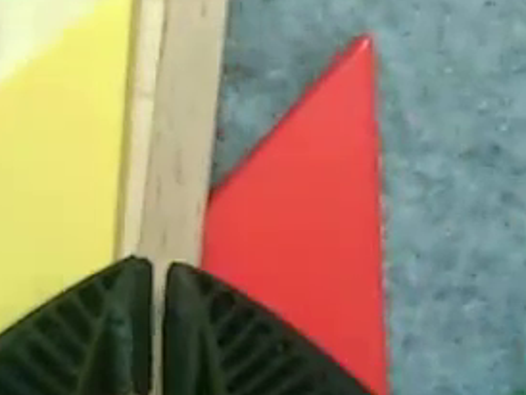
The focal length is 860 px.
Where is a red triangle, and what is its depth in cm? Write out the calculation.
Pixel: (310, 219)
Opposite edges: (204, 225), (383, 219)
Size in the image = √((383 - 204)² + (225 - 219)²) = 179 px
True size ≈ 2.9 cm
Depth = focal length · true size / size in the image = 860 · 2.9 / 179 = 13.9 cm
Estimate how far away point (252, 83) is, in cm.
14.6
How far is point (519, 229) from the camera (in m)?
0.146
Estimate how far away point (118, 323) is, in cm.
11.0
